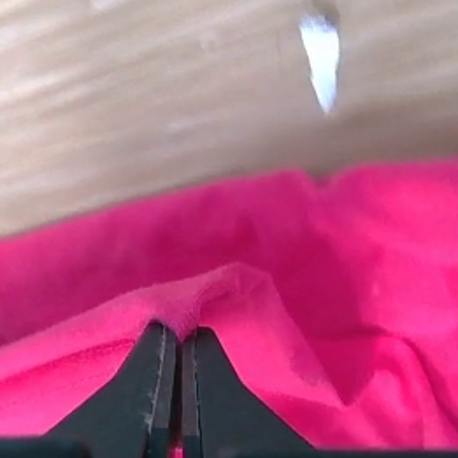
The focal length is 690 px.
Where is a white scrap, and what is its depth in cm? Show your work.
Position in the image: (316, 28)
Endpoints: (315, 15), (334, 101)
Size in pixels = √((334 − 315)² + (101 − 15)²) = 88 px
Actual size ≈ 2.4 cm
Distance from the camera = focal length × actual size ÷ size in pixels = 690 × 2.4 ÷ 88 = 18.8 cm
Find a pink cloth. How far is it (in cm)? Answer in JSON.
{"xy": [406, 306], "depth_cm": 18.7}
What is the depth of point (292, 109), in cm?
20.1
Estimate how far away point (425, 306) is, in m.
0.185
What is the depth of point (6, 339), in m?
0.265
